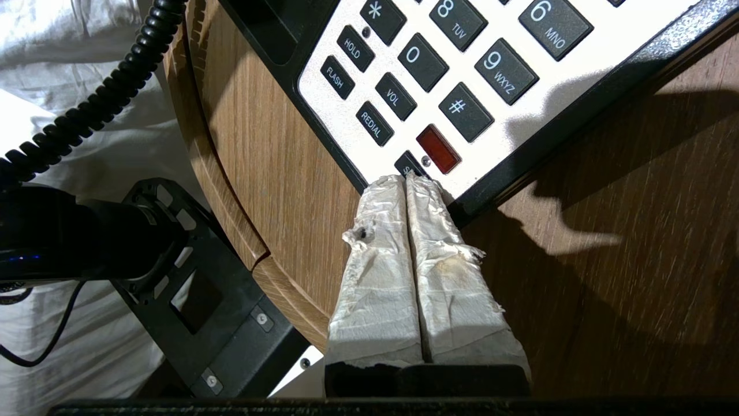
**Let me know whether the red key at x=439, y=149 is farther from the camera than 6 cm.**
Yes

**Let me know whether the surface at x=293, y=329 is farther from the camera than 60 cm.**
No

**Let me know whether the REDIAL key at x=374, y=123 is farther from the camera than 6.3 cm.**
Yes

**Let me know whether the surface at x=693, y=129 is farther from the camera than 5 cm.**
Yes

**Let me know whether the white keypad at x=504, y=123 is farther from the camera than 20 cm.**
No

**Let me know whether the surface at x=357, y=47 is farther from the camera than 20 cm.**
No

